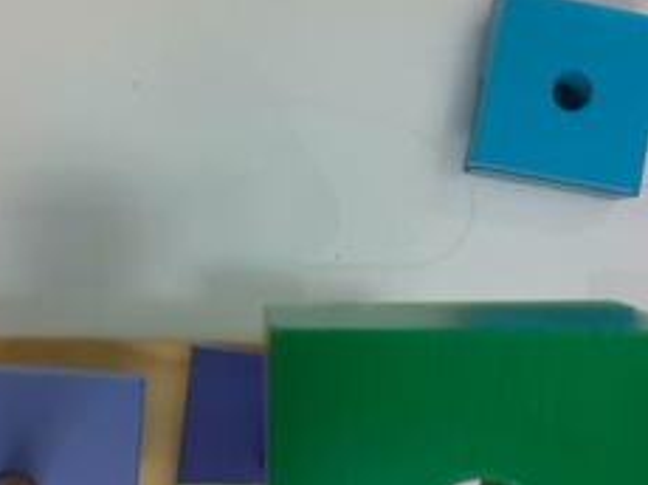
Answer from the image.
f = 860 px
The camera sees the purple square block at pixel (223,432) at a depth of 13 inches.
